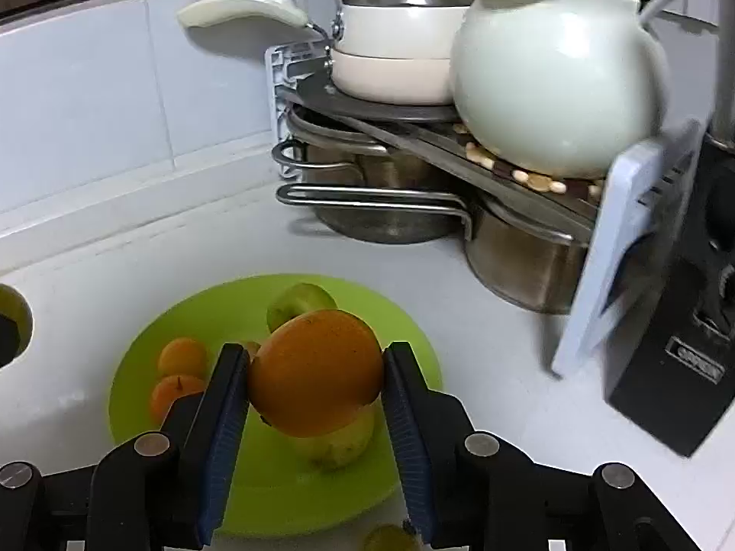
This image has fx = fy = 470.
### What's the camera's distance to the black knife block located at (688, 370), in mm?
207 millimeters.

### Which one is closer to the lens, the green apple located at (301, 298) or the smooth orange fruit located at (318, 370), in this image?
The smooth orange fruit.

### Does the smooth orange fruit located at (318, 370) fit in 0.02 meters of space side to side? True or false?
False.

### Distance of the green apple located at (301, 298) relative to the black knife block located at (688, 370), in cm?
25.7 centimeters.

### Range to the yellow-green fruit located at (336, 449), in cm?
22.3 centimeters.

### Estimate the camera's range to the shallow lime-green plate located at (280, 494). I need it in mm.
227 millimeters.

